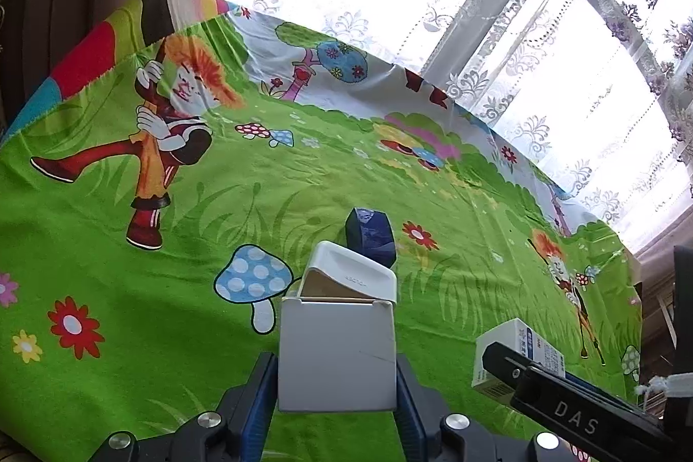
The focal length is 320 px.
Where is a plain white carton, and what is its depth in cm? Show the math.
Location: (337, 343)
Opposite edges: (278, 326), (394, 327)
Size in pixels = sqrt((394 - 278)**2 + (327 - 326)**2) = 116 px
True size ~ 3.9 cm
Depth = focal length * true size / size in pixels = 320 * 3.9 / 116 = 10.8 cm
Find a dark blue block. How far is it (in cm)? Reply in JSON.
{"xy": [369, 236], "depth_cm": 23.0}
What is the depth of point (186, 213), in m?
0.205
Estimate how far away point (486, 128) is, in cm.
53.3
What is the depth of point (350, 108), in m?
0.423
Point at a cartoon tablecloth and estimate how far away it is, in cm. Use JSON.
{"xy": [132, 312], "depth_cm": 15.2}
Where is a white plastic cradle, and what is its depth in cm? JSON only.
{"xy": [351, 276], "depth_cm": 20.0}
